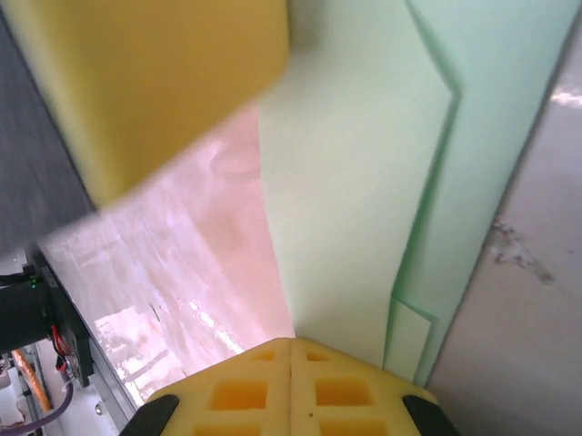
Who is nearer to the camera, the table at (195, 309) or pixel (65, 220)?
Pixel (65, 220).

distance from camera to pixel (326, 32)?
~6.6 centimetres.

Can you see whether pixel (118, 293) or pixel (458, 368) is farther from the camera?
Pixel (118, 293).

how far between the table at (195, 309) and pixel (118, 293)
~9.4 centimetres.

